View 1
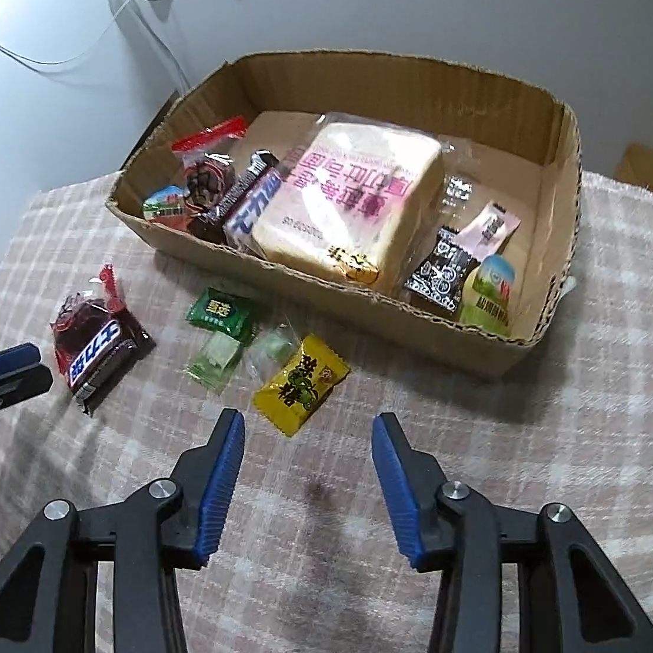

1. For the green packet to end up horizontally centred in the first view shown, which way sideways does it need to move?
right
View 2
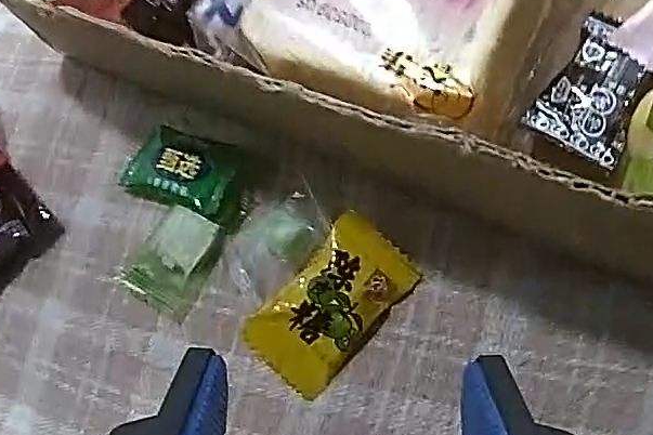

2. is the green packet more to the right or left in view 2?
left
